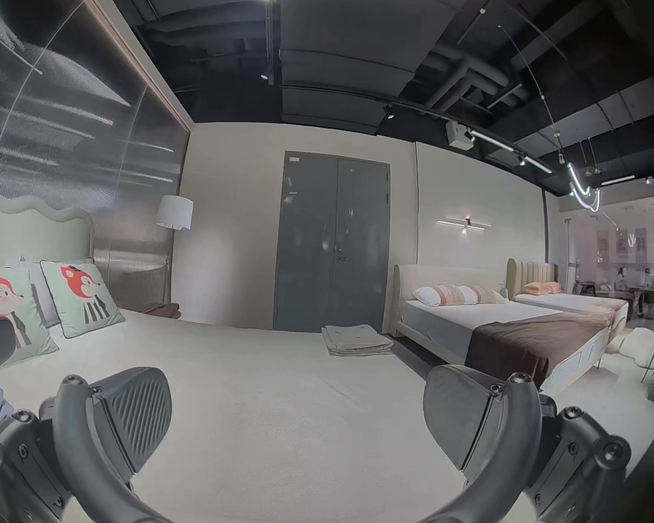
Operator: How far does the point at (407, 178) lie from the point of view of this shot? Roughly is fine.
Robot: 3.13 m
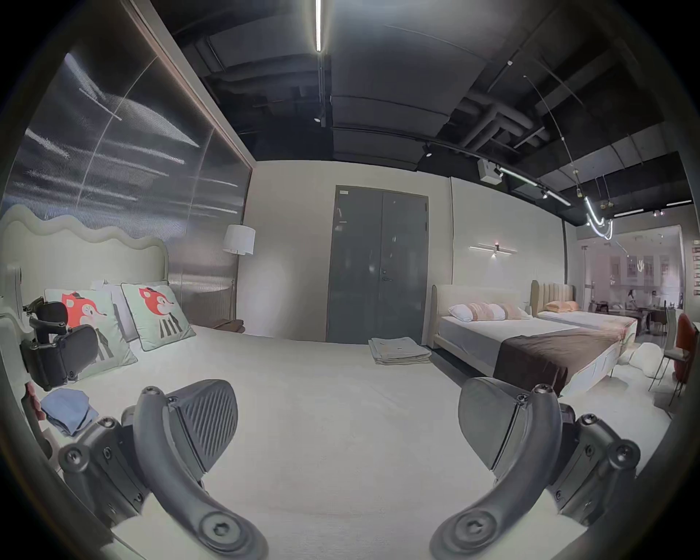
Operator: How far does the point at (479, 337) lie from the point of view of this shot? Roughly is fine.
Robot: 1.75 m
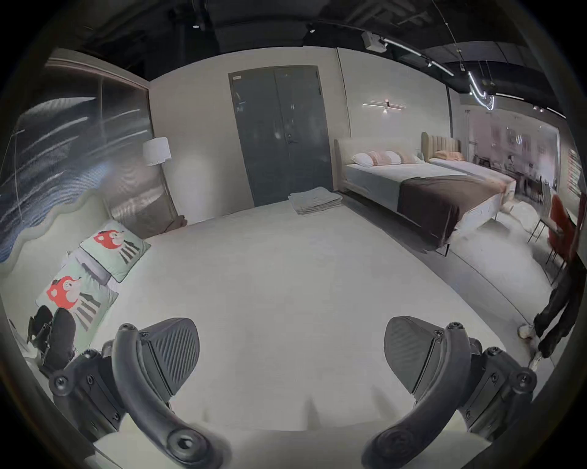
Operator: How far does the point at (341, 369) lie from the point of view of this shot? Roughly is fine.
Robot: 0.30 m
